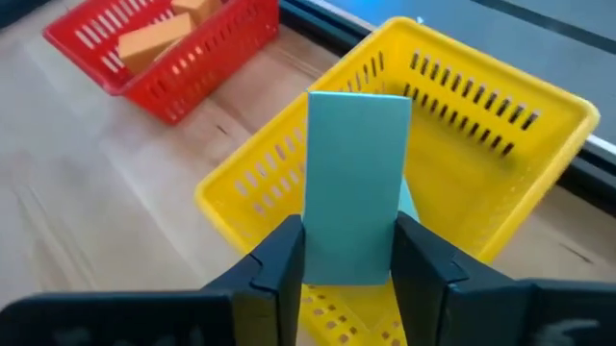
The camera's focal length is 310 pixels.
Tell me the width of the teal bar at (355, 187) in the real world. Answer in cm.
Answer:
It's about 3 cm across.
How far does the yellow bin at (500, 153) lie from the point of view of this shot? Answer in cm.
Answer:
It's roughly 19 cm from the lens.
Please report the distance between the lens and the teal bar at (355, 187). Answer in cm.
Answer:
Its depth is about 9 cm.
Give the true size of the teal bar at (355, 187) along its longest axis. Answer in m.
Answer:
Approximately 0.06 m.
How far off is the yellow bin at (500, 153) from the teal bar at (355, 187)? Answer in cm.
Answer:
My estimate is 14 cm.
